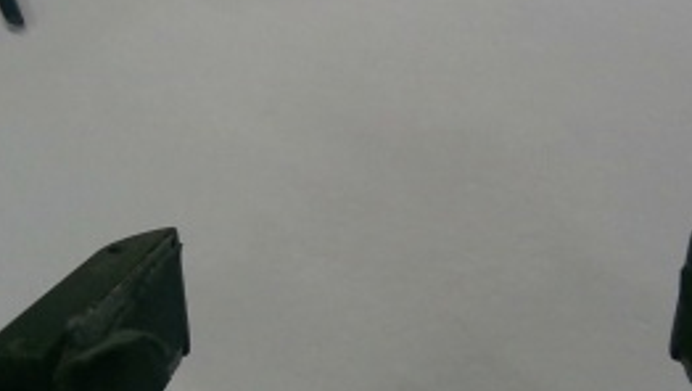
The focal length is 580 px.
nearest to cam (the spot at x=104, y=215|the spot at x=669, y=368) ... the spot at x=669, y=368
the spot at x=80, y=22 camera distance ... 25.4 cm
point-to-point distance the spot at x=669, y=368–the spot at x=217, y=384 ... 12.6 cm
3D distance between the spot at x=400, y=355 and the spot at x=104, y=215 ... 10.9 cm
